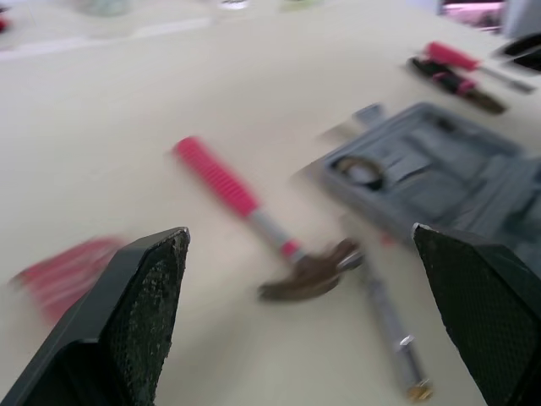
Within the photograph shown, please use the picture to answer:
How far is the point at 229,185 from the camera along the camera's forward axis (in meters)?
0.26

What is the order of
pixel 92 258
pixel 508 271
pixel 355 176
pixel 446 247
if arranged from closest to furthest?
1. pixel 508 271
2. pixel 446 247
3. pixel 92 258
4. pixel 355 176

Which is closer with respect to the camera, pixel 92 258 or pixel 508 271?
pixel 508 271

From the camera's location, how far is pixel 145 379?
0.225 ft

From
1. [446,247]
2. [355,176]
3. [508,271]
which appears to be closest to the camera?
[508,271]

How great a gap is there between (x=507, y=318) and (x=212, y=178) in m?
0.22

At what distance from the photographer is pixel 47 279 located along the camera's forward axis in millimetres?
175

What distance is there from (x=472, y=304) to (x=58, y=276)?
0.624 feet

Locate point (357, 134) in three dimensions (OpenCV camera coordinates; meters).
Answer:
(0.089, -0.070, 0.352)

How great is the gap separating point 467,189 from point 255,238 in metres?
0.19

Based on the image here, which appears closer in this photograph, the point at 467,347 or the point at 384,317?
the point at 467,347

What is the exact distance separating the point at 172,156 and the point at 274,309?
0.17 metres

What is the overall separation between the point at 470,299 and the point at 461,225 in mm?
187

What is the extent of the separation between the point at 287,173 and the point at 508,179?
0.631 ft

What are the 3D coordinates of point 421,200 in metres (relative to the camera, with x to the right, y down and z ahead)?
(0.121, 0.000, 0.270)

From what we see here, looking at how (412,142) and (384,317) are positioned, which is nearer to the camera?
(384,317)

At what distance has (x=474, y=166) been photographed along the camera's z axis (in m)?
0.32

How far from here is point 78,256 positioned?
18.7 centimetres

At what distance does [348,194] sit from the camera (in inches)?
10.49

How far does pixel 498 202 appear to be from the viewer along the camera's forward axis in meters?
0.26

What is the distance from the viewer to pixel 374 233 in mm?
253

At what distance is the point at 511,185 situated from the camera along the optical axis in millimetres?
283

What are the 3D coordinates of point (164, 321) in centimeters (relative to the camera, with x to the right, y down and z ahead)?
(-2.6, 2.9, 8.0)
